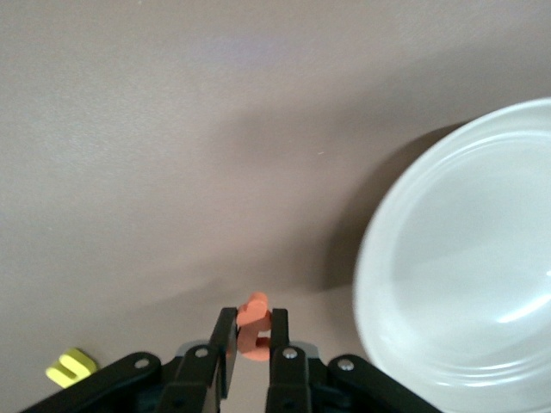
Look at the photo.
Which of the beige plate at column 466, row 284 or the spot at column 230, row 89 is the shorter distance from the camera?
Should be the spot at column 230, row 89.
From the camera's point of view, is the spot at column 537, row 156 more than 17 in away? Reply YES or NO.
NO
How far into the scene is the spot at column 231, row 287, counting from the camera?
I'd estimate 8.4 in.
